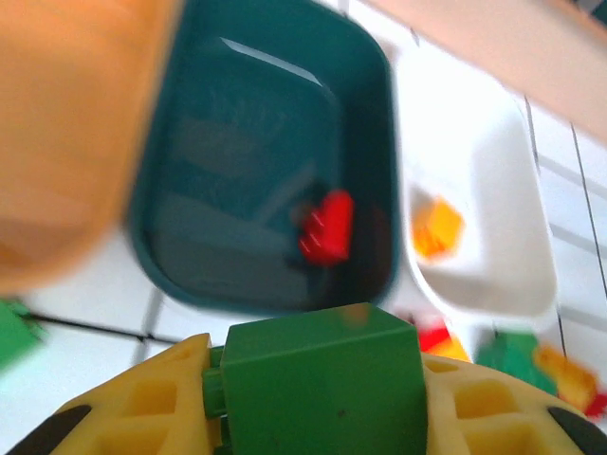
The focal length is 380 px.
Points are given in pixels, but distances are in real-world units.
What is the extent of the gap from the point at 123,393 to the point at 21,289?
7.39 inches

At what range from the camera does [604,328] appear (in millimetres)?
428

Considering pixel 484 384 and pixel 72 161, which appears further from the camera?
pixel 72 161

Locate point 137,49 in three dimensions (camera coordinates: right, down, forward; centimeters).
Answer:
(-12.1, -13.2, 27.3)

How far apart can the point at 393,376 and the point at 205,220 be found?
0.711 ft

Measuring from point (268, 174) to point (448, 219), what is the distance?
0.157m

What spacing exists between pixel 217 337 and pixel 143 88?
182 mm

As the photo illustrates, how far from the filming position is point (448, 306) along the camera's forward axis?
0.810 ft

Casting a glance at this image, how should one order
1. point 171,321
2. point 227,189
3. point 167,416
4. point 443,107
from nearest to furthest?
1. point 167,416
2. point 171,321
3. point 227,189
4. point 443,107

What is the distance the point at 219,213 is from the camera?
26.6cm

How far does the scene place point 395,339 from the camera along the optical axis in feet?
0.202

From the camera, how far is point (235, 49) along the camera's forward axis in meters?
0.311

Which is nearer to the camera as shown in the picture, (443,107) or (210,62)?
(210,62)

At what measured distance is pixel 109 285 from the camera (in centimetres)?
22.3

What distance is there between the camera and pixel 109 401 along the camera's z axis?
0.061 metres

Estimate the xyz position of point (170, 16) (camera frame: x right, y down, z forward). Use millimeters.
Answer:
(-79, -129, 225)

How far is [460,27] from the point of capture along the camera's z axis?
0.438m
